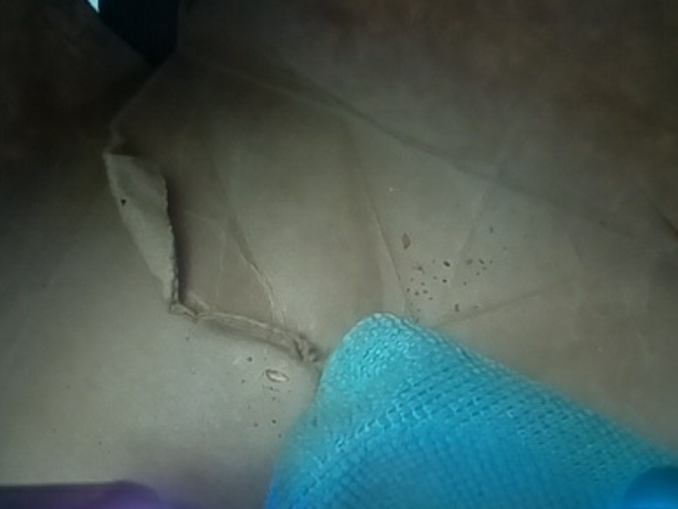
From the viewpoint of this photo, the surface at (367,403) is 10.5cm away.
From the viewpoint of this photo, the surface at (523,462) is 9.8cm away.
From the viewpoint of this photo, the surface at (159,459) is 11.8cm away.
